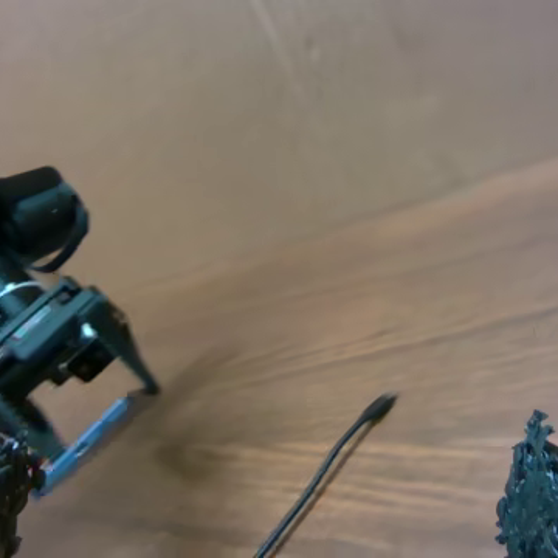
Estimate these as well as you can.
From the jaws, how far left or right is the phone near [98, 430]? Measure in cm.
9.7 to the left
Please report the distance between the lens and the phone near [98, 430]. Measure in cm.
27.9
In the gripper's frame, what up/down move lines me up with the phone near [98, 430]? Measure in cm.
12.3 down
